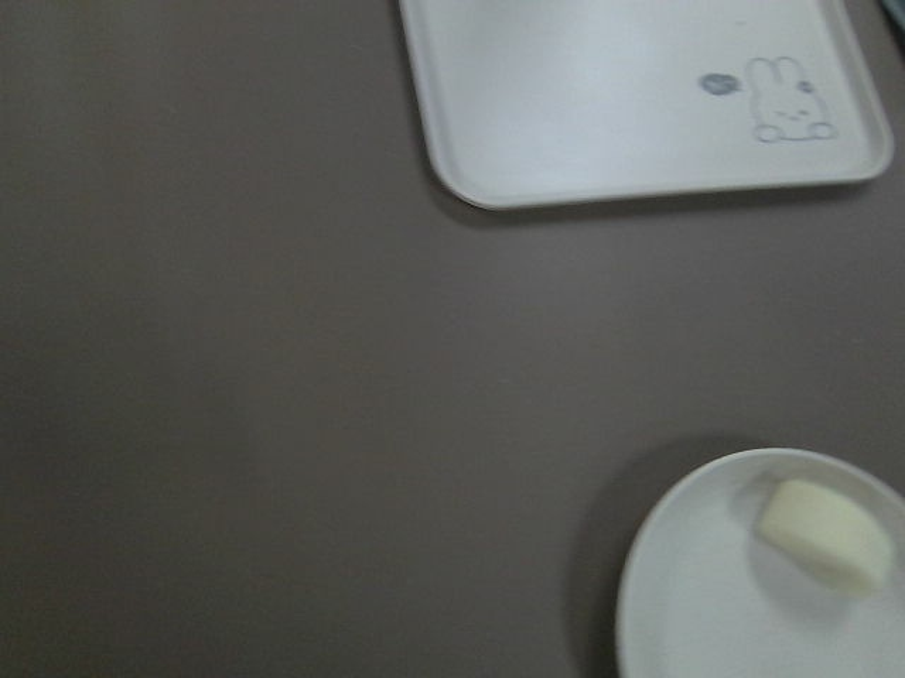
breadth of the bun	44 millimeters
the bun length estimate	71 millimeters
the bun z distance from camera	341 millimeters
